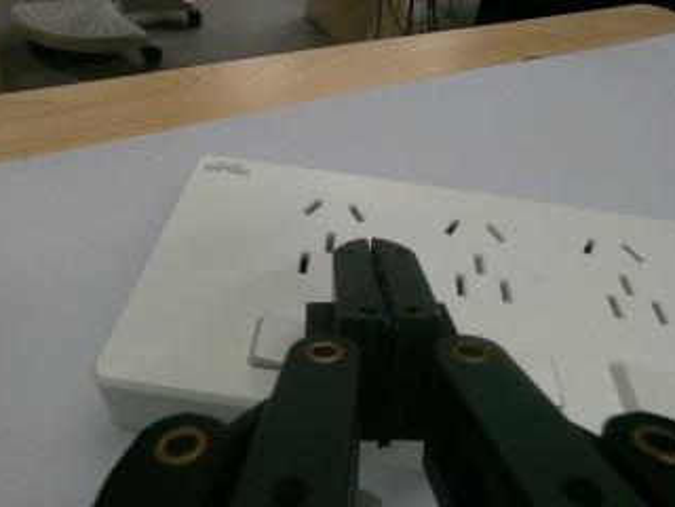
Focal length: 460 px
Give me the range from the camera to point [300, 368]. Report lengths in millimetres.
Approx. 67 millimetres
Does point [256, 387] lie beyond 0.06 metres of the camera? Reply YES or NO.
YES
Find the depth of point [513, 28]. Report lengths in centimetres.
Approx. 39.5 centimetres
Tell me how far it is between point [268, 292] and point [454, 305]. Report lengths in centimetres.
Approx. 4.9 centimetres
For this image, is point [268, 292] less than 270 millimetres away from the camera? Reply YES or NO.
YES
